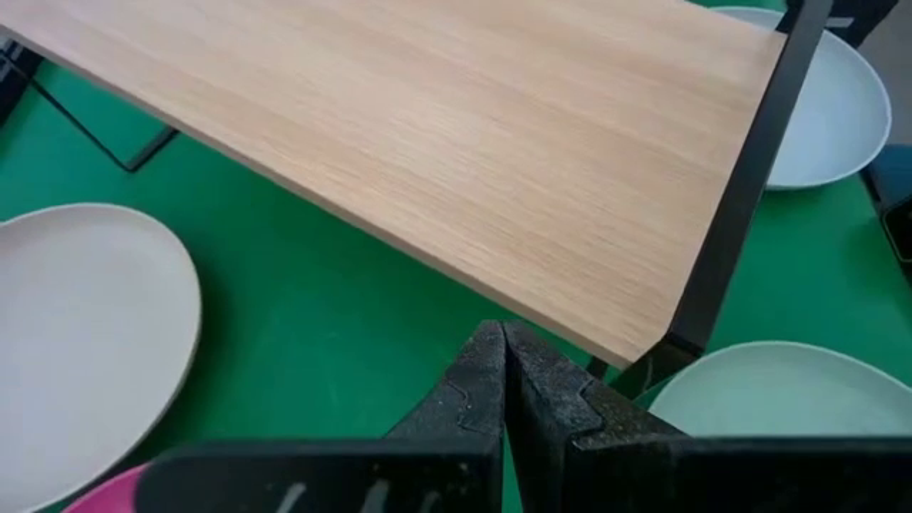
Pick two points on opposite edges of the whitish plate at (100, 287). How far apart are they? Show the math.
Physical size ≈ 17.6 cm
Opposite edges: (100, 205), (100, 473)
Size in pixels = 473 − 205 = 268 px
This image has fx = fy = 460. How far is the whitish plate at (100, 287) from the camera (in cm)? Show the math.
Distance from the camera = focal length × physical size / size in pixels = 460 × 17.6 / 268 = 30.2 cm
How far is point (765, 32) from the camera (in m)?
0.230
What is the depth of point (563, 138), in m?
0.198
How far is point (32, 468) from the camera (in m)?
0.264
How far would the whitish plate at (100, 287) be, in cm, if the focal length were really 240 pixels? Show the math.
Distance from the camera = focal length × physical size / size in pixels = 240 × 17.6 / 268 = 15.8 cm
